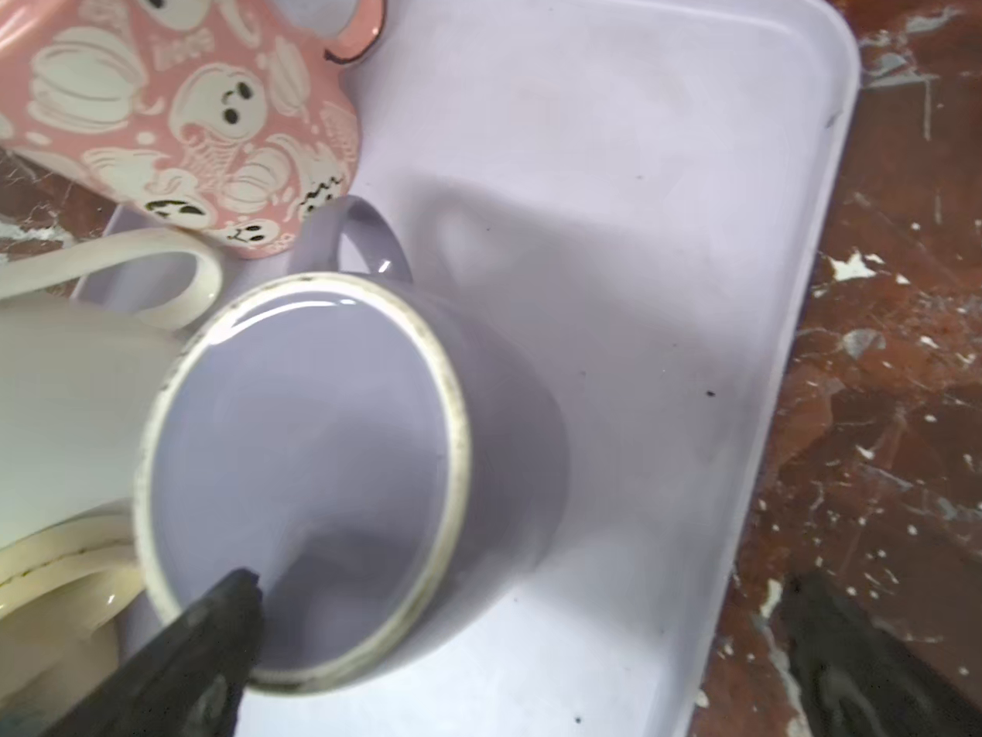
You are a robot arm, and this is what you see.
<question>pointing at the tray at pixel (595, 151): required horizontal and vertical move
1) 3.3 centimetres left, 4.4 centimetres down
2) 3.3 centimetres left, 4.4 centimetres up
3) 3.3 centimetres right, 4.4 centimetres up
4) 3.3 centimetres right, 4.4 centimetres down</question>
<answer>3)</answer>
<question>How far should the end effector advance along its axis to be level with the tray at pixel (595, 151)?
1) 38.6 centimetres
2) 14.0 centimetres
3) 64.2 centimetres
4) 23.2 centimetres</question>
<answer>2)</answer>
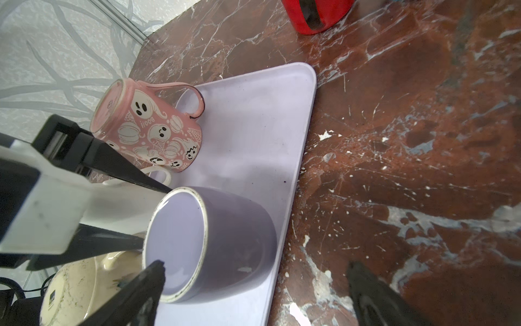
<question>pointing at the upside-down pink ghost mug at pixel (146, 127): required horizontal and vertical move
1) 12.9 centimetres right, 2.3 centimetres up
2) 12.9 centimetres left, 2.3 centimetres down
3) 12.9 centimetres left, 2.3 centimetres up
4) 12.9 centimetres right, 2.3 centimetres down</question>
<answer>3)</answer>
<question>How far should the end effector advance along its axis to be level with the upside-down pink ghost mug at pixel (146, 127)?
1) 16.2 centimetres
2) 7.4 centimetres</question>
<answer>1)</answer>
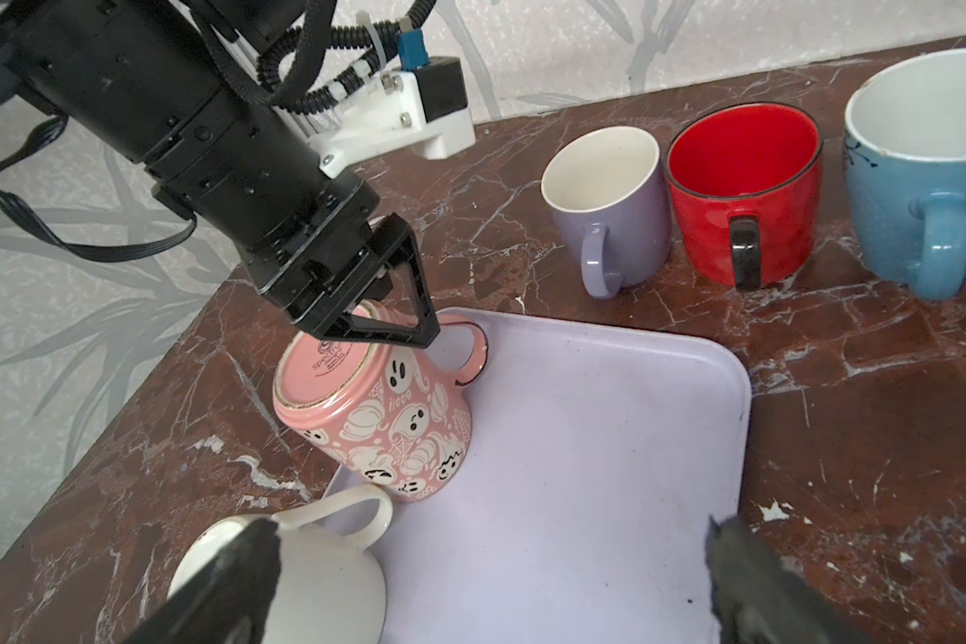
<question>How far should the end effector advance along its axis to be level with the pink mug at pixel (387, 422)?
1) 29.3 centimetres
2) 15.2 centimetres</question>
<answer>2)</answer>
